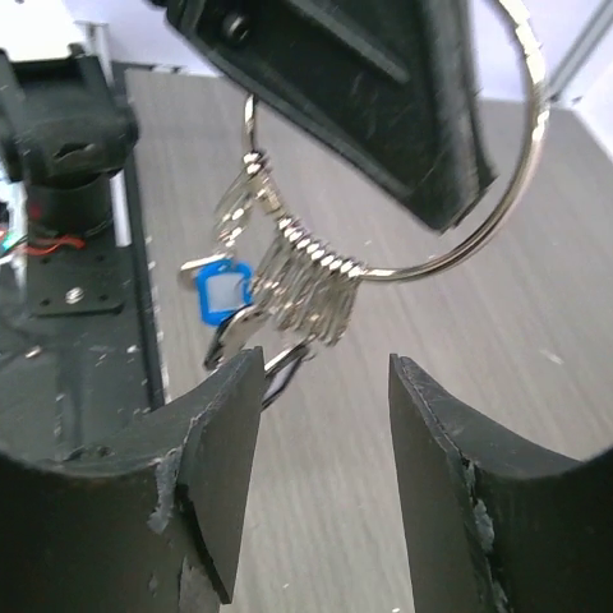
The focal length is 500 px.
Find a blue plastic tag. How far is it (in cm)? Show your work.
Pixel: (221, 281)
Edges: (220, 261), (230, 315)
Apparent span = √((230 − 220)² + (315 − 261)²) = 55 px
Physical span ≈ 2.1 cm
Distance from the camera = focal length × physical span / apparent span = 500 × 2.1 / 55 = 19.1 cm
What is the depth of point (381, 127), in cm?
12.2
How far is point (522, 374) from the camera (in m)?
0.480
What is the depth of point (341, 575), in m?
0.337
